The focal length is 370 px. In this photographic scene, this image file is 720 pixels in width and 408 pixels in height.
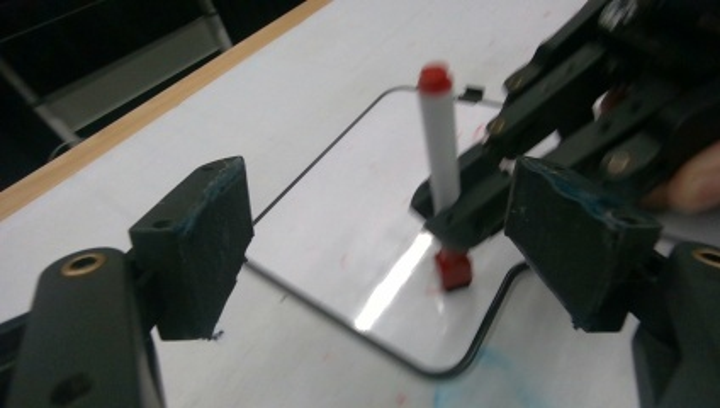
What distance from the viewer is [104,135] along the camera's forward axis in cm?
42.1

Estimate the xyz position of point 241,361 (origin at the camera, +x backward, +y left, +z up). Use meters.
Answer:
(-0.189, 0.061, -0.081)

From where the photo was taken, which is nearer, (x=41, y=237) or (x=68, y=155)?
(x=41, y=237)

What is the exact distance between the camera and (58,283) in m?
0.065

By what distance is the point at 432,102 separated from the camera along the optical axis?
11.6cm

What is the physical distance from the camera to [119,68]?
1.397 m

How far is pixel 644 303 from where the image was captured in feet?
0.237

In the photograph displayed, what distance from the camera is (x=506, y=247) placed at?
0.658 feet

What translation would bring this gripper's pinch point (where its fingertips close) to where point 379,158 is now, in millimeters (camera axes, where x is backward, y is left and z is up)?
(-163, -9, 29)

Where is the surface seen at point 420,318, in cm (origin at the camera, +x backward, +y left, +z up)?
(-18.3, -3.0, -5.7)

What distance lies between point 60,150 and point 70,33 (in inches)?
16.06

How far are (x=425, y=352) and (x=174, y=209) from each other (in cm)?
13.5

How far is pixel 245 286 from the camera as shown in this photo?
22.0cm

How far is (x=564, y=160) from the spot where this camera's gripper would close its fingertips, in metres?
0.072

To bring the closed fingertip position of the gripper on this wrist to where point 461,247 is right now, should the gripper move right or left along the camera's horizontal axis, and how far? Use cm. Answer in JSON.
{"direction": "right", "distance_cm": 3.6}

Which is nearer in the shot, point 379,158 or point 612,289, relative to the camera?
point 612,289

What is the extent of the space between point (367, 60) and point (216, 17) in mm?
1463

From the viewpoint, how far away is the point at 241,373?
18.4 cm

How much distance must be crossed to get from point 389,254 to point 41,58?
1.552m

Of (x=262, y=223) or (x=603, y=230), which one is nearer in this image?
(x=603, y=230)

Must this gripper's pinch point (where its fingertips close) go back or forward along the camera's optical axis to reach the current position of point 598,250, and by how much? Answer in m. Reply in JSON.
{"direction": "back", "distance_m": 0.033}

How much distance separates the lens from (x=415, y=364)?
0.551 feet

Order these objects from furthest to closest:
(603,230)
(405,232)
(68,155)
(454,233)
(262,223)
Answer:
(68,155) > (262,223) > (405,232) > (454,233) > (603,230)

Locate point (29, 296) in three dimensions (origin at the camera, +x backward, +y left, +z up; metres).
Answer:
(-0.247, 0.224, -0.062)

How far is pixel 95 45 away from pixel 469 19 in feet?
4.754

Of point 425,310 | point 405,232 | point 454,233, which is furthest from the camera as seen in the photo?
point 405,232

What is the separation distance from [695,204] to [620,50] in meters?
0.061
